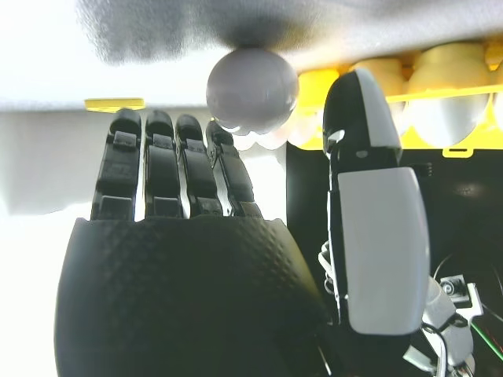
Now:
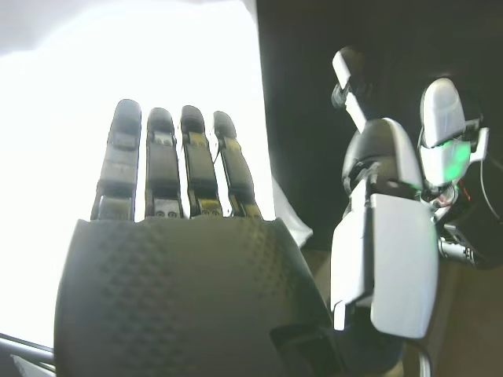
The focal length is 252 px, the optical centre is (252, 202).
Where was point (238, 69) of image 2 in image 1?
[266, 202]
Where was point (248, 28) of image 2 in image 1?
[278, 170]
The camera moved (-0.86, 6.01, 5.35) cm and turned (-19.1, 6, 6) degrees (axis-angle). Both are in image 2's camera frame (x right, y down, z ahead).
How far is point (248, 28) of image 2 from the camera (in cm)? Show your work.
Same point in image 1: (278, 170)
Lens distortion: too large to triangulate
Depth by eye ≈ 41.2 cm
